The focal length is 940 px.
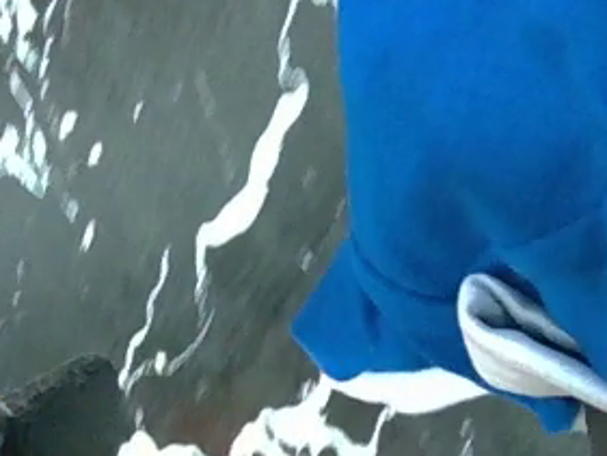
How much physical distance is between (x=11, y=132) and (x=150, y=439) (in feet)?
0.291

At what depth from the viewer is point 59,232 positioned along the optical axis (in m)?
0.254

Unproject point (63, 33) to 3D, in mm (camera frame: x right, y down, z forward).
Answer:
(-55, -45, 228)

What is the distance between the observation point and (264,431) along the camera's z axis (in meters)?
0.216

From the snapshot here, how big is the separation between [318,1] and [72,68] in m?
0.082

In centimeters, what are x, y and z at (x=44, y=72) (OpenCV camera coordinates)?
(-6.2, -3.8, 23.7)

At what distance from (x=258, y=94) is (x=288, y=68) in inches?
0.41

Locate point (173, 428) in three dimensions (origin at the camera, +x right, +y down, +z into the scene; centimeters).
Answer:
(-3.3, 5.2, 24.3)

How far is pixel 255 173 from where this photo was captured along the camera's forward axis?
0.194 metres

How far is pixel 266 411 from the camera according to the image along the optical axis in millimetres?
214

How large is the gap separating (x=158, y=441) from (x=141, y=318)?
3.6cm

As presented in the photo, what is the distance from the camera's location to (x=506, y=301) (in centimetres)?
11.0

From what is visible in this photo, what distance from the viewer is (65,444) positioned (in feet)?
0.423

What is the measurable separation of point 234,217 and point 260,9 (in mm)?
45

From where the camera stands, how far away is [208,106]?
198 millimetres

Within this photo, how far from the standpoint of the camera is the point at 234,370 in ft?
0.717

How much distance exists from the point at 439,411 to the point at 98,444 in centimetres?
6.6

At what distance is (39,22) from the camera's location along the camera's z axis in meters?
0.233
